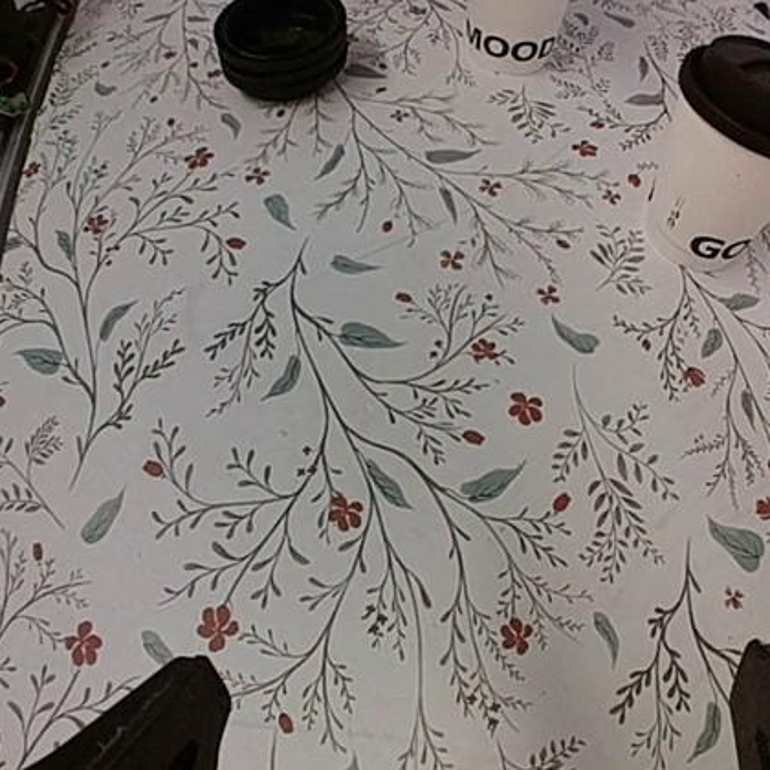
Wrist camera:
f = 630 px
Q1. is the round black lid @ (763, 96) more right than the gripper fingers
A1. Yes

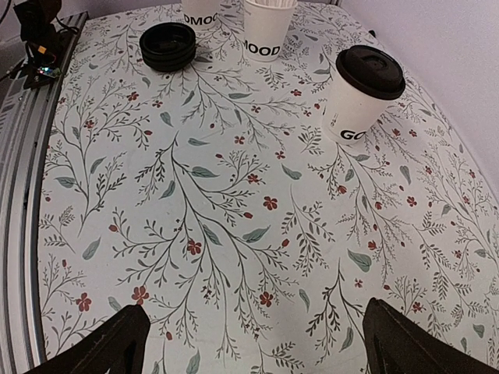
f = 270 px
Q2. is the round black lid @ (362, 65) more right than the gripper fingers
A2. Yes

